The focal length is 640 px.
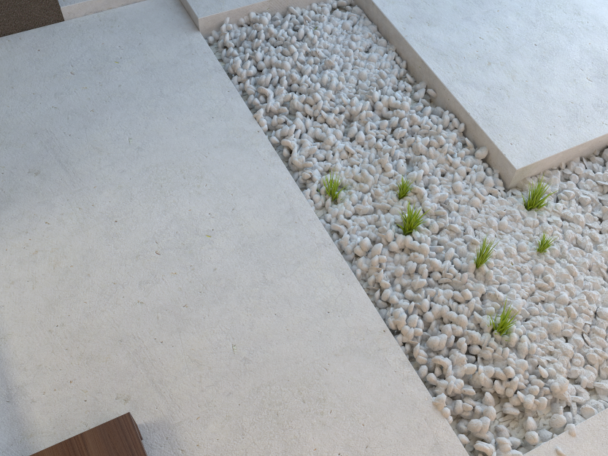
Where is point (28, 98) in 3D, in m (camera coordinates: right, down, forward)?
(-1.01, -0.47, 2.47)

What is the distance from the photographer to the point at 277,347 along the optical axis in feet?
6.22

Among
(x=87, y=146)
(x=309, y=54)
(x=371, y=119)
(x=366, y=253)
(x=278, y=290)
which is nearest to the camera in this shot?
(x=278, y=290)

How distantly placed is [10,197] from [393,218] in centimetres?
128

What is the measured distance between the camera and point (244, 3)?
2.76 metres

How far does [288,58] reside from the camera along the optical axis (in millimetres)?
2641

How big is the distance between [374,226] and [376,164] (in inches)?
10.7

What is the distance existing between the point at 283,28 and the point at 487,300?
144cm

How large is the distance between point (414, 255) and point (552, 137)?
74 cm

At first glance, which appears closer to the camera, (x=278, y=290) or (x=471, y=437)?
(x=471, y=437)

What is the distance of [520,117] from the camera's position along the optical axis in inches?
95.4

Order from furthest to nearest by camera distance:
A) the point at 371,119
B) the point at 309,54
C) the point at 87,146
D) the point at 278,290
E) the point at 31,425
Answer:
the point at 309,54
the point at 371,119
the point at 87,146
the point at 278,290
the point at 31,425

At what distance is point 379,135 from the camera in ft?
8.05

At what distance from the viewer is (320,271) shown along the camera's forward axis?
2061 millimetres

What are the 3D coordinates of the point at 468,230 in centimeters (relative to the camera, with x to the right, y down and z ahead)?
(56, 1, 219)

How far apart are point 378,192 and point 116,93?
1.06 m

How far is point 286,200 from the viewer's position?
223 centimetres

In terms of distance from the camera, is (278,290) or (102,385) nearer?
(102,385)

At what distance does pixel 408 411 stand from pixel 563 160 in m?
1.18

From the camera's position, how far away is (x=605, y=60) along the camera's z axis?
2634mm

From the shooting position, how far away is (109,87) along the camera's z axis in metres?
2.52

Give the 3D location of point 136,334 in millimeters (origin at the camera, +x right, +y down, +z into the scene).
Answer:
(-498, 316, 1908)

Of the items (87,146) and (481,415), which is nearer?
(481,415)
